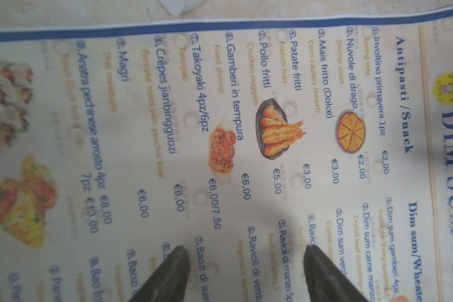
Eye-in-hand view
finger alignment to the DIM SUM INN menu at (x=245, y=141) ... 0.1 inches right; 1.9 inches up
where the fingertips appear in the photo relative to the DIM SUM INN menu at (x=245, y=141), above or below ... below
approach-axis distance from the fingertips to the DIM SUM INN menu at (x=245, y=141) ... 0.8 inches
